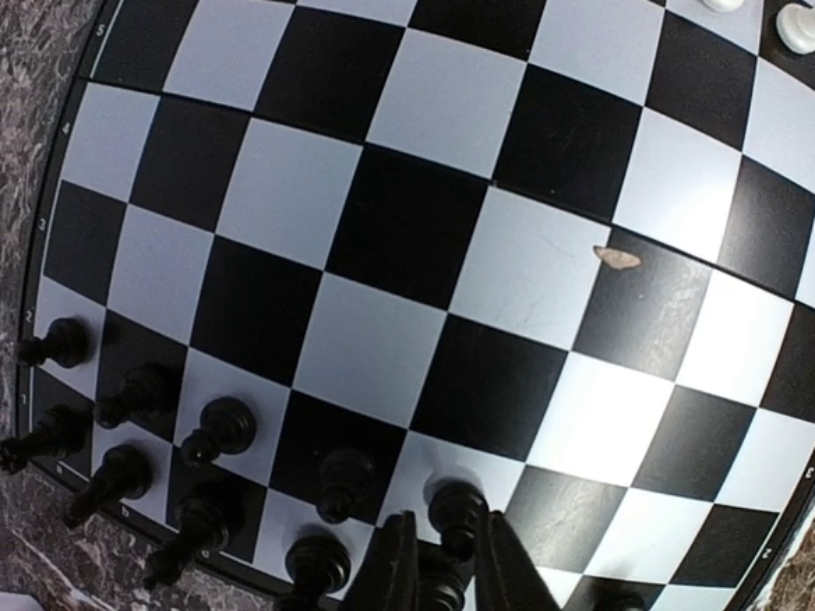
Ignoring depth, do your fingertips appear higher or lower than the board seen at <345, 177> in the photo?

In the photo, the fingertips appear lower than the board seen at <345, 177>.

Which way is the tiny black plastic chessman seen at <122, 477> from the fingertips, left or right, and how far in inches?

4 inches left.

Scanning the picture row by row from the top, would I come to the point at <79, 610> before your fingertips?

No.

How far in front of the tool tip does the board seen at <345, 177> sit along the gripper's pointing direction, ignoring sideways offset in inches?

2 inches or so.

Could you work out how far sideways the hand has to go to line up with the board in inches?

Something like 1 inch left.

